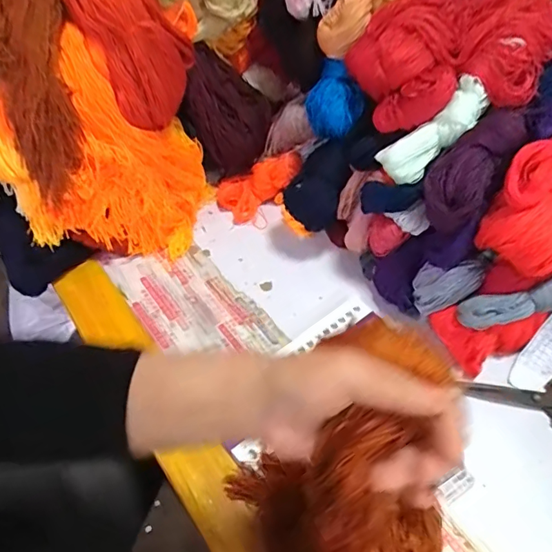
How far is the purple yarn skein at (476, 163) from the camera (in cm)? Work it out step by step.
Opposite edges: (525, 119), (427, 217)
Physical size ≈ 14.5 cm
Size in pixels = √((525 − 427)² + (217 − 119)²) = 139 px
Focal length ≈ 480 px
Depth = focal length × physical size ÷ size in pixels = 480 × 14.5 ÷ 139 = 50.1 cm
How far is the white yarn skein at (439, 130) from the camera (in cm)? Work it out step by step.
Opposite edges: (388, 175), (484, 87)
Physical size ≈ 14.6 cm
Size in pixels = √((484 − 388)² + (175 − 87)²) = 130 px
Depth = focal length × physical size ÷ size in pixels = 480 × 14.6 ÷ 130 = 53.9 cm
